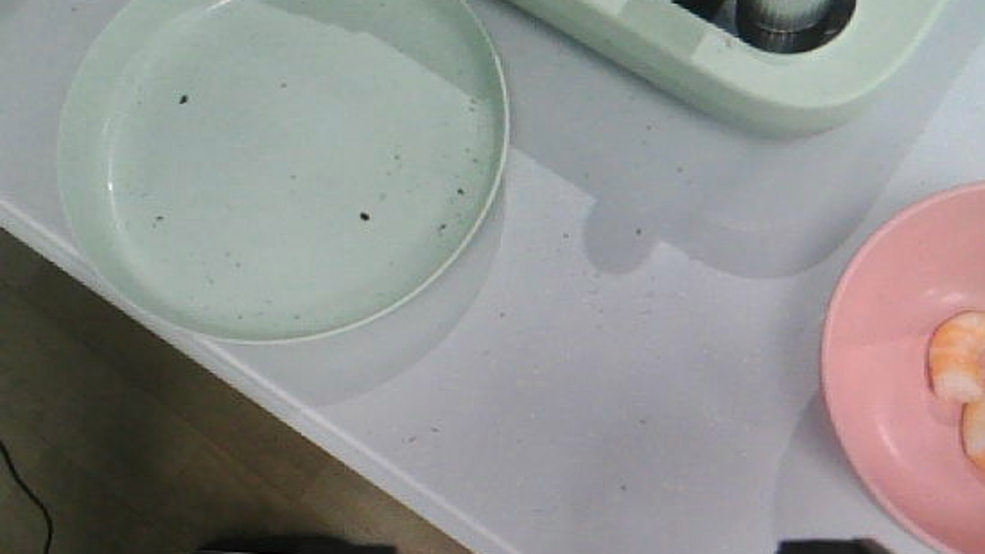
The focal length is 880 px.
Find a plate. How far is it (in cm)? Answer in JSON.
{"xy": [284, 126], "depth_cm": 37.9}
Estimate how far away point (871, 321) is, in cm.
33.0
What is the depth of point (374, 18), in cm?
38.9
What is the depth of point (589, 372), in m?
0.351
